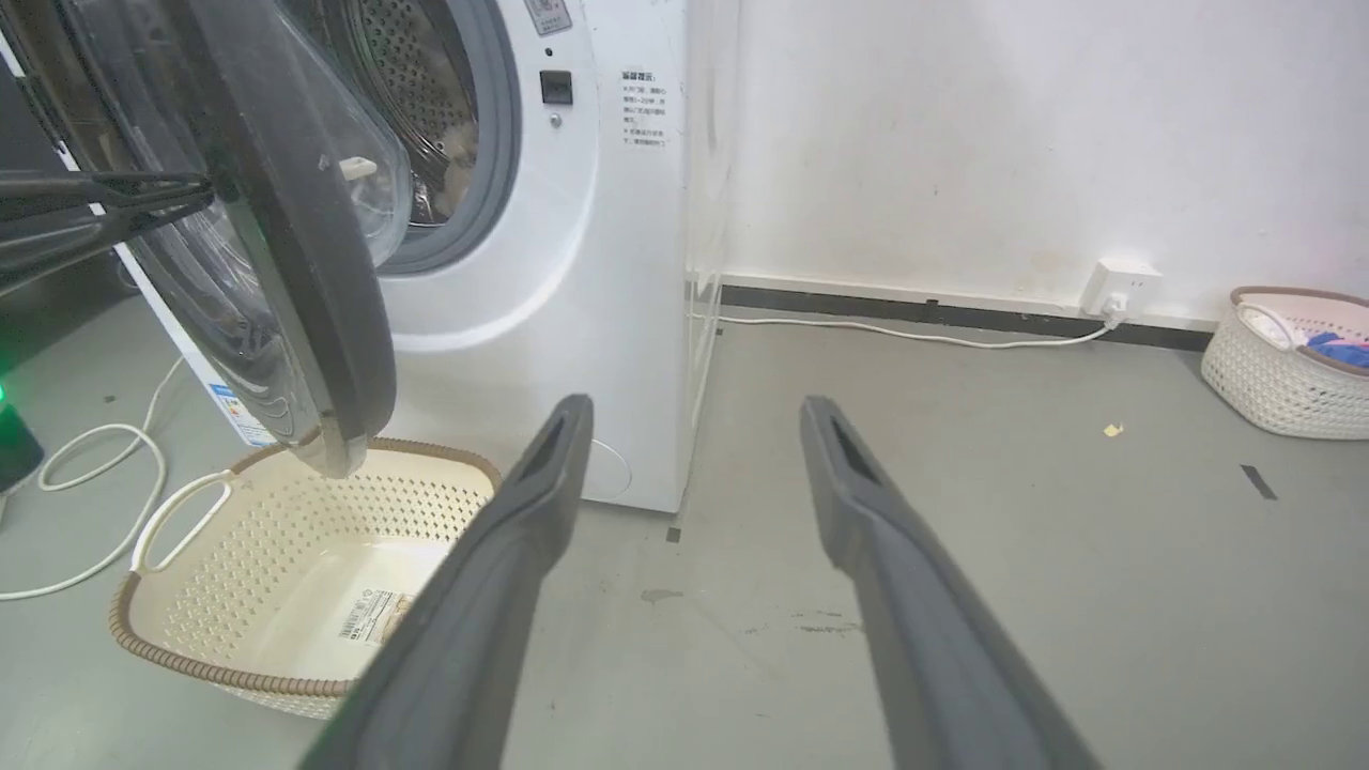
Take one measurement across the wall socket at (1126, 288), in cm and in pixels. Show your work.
Physical span ≈ 11.4 cm
Endpoints: (1088, 283), (1157, 293)
Apparent span = √((1157 − 1088)² + (293 − 283)²) = 70 px
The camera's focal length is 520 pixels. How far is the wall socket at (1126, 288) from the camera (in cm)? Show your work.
Distance from the camera = focal length × physical span ÷ apparent span = 520 × 11.4 ÷ 70 = 84.7 cm
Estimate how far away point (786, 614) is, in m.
0.574
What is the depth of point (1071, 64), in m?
0.730
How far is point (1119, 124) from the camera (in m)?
0.765
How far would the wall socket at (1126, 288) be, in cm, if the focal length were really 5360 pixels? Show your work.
Distance from the camera = focal length × physical span ÷ apparent span = 5360 × 11.4 ÷ 70 = 872.9 cm
